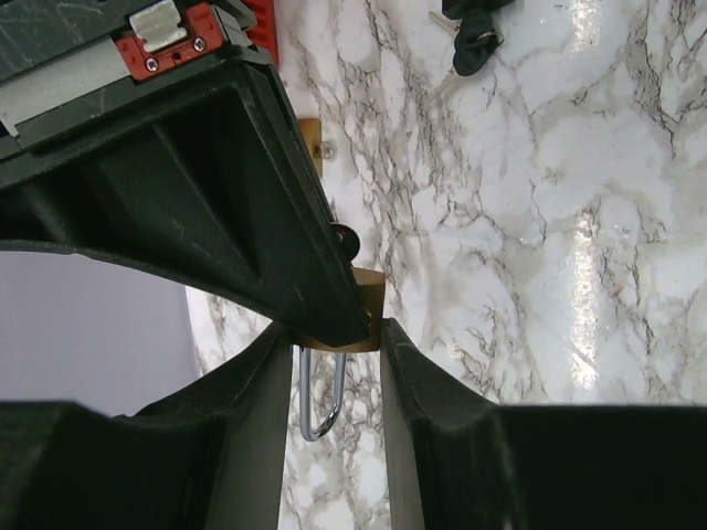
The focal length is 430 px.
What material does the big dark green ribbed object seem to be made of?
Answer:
It seems to be made of hard plastic.
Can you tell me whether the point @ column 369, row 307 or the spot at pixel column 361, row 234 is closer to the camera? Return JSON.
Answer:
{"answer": "point @ column 369, row 307"}
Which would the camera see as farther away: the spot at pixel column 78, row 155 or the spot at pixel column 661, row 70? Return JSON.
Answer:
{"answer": "spot at pixel column 661, row 70"}
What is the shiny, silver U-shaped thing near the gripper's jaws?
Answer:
It is the shackle of a padlock.
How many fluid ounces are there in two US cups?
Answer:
16 fluid ounces
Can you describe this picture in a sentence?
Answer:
A dark gripper holds a brass-coloured padlock above a white and grey marble-patterned surface, with part of a dark green case and some keys also in view.
